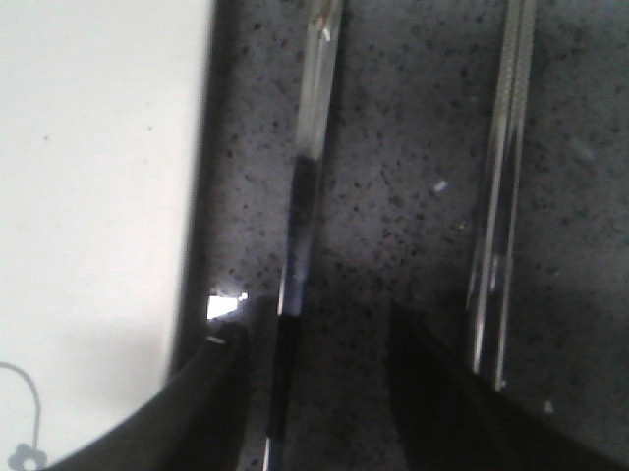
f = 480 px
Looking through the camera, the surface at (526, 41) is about 0.13 m away.
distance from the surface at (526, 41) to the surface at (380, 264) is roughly 0.07 m
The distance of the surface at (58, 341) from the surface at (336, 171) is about 0.09 m.
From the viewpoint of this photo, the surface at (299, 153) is 0.13 m away.
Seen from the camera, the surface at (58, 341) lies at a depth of 0.13 m.
